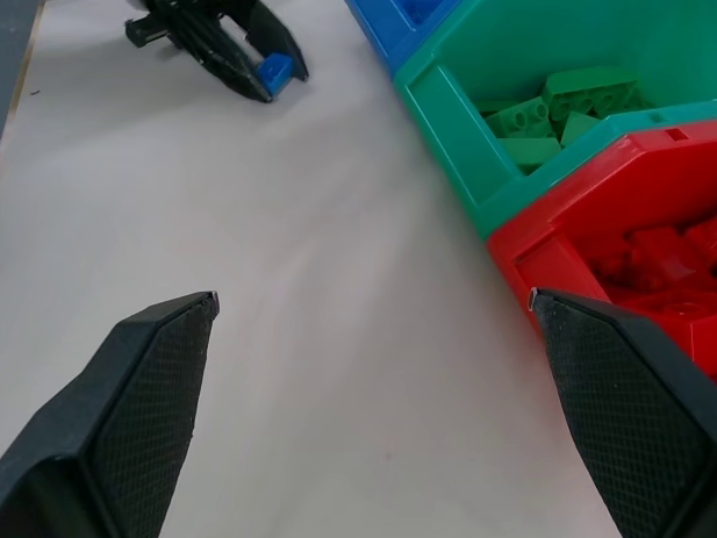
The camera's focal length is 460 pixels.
So how far away from us is the spot at (669, 299) in this picture? A rough figure will do.

around 0.18 meters

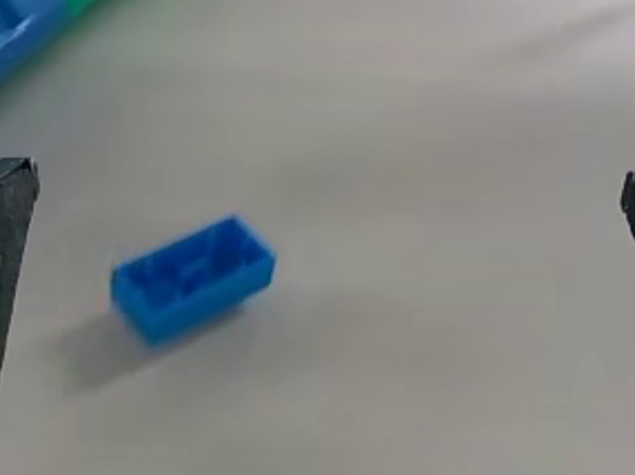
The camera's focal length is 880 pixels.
So how far away from us is the spot at (152, 300) in this picture? A rough figure will do.

around 0.18 meters

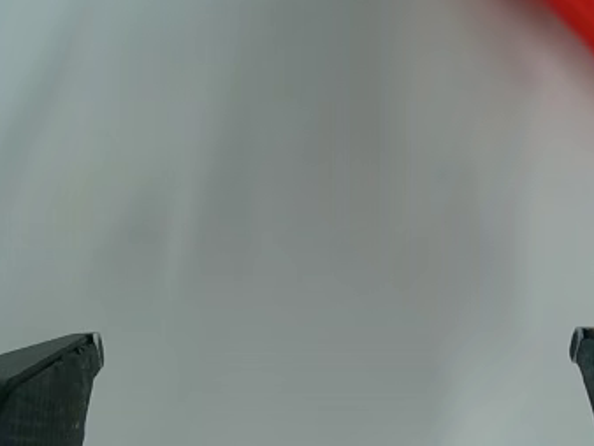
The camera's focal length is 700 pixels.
So how far away from us is the spot at (44, 373) in this picture? A rough figure will do.

around 0.08 meters

